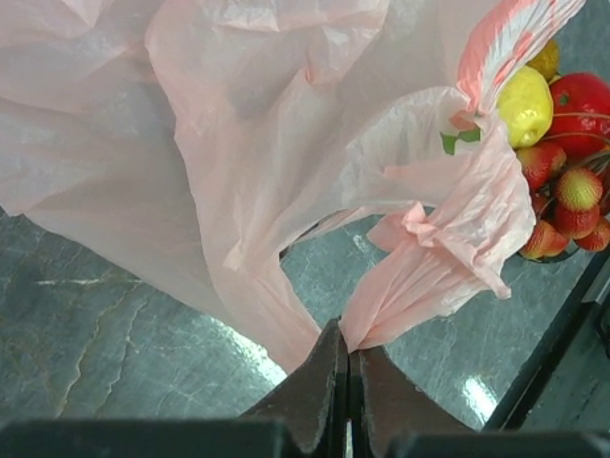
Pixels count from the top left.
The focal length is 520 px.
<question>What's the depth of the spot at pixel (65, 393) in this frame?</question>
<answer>31.0 centimetres</answer>
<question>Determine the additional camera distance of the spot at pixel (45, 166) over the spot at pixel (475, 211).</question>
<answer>16.5 centimetres</answer>
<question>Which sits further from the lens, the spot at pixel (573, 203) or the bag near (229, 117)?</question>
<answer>The spot at pixel (573, 203)</answer>
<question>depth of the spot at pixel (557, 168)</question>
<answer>44.8 centimetres</answer>
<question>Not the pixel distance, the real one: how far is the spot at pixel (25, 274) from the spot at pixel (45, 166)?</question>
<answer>6.6 centimetres</answer>
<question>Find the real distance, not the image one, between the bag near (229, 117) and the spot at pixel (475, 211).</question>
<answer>14.5 centimetres</answer>
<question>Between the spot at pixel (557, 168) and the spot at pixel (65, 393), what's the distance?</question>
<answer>41.9 centimetres</answer>
